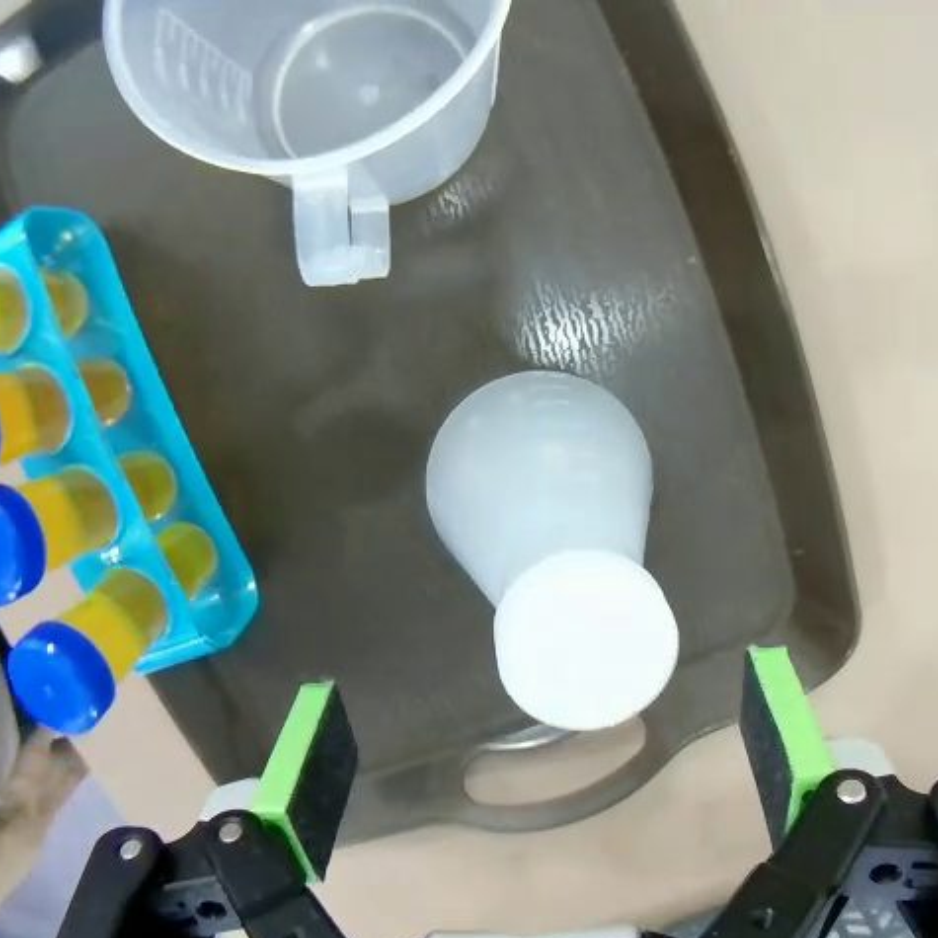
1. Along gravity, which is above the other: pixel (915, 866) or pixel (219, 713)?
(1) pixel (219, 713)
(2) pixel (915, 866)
2
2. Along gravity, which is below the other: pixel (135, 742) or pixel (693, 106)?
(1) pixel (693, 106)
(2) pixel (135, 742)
2
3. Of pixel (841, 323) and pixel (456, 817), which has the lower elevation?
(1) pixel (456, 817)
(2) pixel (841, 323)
2
